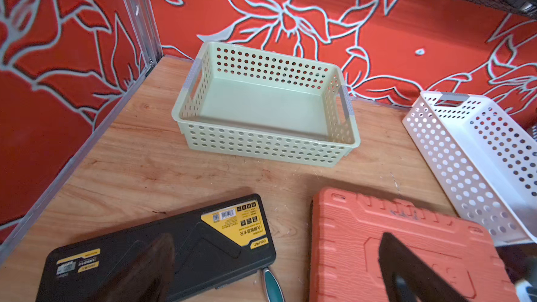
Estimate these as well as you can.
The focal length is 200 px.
> Determine whether the orange case at 373,234 must move left or right to become horizontally centred in the image.
left
> Imagine sliding the black case at 190,255 to where the orange case at 373,234 is: how far left/right, up/down and forward/back does it go, by the camera's axes? Report lengths in metres. Roughly is fine.
right 0.23 m, then up 0.01 m, then forward 0.02 m
